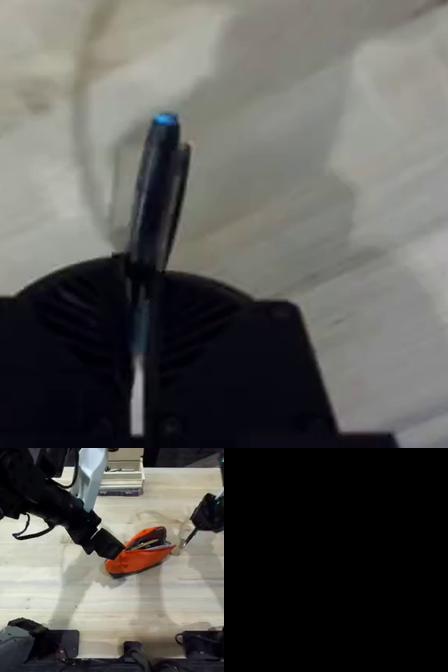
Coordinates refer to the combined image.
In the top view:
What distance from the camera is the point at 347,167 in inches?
11.16

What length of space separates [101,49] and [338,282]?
0.528 feet

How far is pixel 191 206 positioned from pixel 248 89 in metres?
0.062

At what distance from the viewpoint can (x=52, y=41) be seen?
0.263 meters

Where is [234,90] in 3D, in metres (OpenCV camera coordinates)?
(0.005, -0.062, 0.273)

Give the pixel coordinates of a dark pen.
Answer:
(156, 186)

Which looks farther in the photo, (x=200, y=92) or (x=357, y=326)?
(x=357, y=326)

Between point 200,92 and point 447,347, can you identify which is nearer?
point 200,92

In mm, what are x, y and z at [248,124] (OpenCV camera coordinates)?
(11, -47, 277)

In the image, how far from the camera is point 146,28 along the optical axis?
264 millimetres

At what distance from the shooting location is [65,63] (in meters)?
0.265

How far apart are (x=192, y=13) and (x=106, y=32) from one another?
4.1 centimetres

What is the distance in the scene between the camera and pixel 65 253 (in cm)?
28.5

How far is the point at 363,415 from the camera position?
0.311 metres

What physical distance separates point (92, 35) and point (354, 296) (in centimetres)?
17.9

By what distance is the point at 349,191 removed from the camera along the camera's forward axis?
28.6cm

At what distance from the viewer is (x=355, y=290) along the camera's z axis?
0.296 meters
